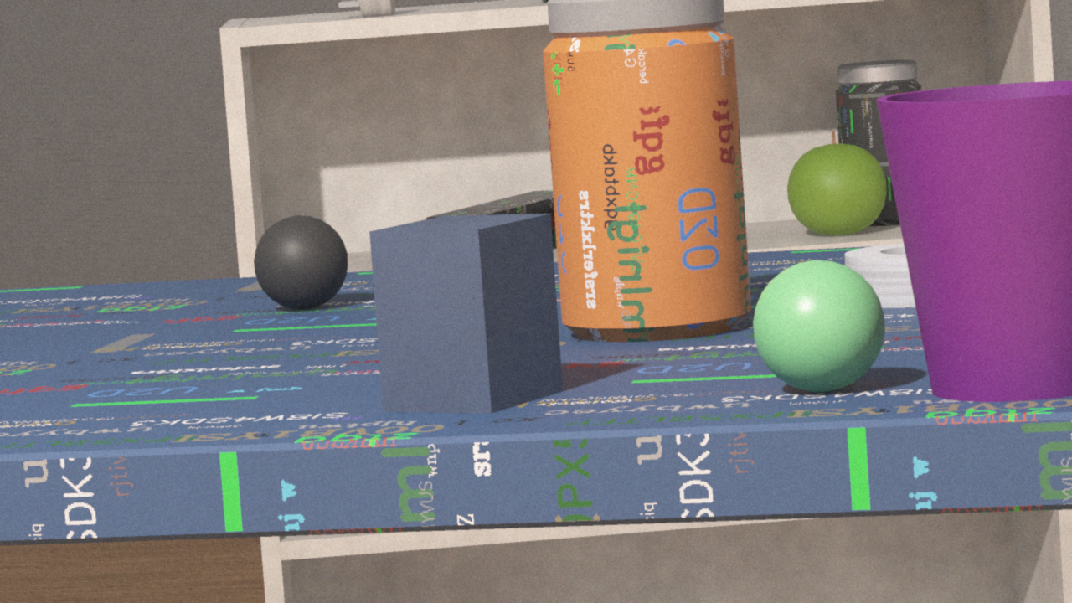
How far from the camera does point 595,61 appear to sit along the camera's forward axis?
1339mm

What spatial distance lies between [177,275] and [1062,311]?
4576mm

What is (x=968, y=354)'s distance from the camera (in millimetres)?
1140

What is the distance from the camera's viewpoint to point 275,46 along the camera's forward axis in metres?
2.898

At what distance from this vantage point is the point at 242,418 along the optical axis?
1224 millimetres

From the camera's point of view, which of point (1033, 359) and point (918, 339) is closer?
point (1033, 359)

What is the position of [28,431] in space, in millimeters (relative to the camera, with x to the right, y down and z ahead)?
(-171, 44, 1228)

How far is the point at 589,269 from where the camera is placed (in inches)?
53.25

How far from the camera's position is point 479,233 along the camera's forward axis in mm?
1187

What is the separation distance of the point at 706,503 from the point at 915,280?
3.90 inches

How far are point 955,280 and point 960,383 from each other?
0.034 meters

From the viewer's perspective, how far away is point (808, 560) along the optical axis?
2964 millimetres

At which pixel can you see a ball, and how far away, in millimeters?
(819, 326), 1166 millimeters

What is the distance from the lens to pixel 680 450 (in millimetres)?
1132

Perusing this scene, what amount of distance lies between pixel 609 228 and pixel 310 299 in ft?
0.731

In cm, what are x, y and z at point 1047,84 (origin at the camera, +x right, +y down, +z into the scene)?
(16.6, -7.1, 118.6)

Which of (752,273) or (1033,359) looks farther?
(752,273)

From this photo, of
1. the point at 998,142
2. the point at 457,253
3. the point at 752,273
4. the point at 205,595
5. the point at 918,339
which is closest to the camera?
the point at 998,142
